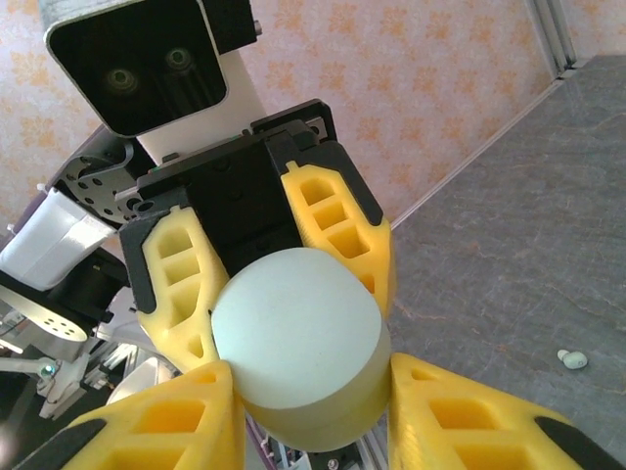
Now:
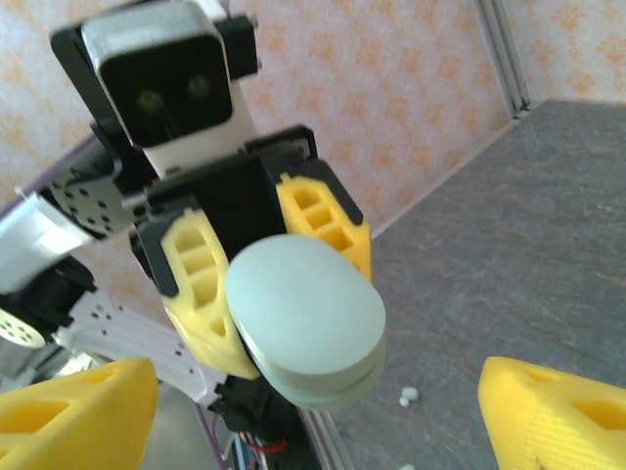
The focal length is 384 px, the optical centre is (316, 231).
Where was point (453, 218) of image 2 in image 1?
[490, 194]
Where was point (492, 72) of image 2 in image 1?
[531, 30]
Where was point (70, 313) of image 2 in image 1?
[109, 309]
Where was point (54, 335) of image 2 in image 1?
[95, 330]
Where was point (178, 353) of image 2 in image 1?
hidden
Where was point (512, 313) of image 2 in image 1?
[558, 296]
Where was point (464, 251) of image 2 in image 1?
[503, 229]
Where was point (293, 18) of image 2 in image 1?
out of view
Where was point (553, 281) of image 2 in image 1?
[604, 260]
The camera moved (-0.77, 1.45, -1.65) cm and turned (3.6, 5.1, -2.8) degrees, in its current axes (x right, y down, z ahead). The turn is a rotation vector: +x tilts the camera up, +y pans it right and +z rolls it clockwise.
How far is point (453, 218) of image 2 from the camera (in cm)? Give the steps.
In image 1: (490, 194)
Lens distortion: small
With the camera's turn undone = (490, 194) rotated by (-3.6, -5.1, 2.8) degrees = (451, 227)
Shift in y = 227 - 218 = 9 px, too small to triangulate
Depth ≈ 69.0 cm
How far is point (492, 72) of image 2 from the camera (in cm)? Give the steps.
In image 1: (531, 30)
Lens distortion: small
With the camera's turn undone = (531, 30) rotated by (-3.6, -5.1, 2.8) degrees = (491, 77)
Shift in y = 77 - 72 = 5 px, too small to triangulate
Depth ≈ 82.8 cm
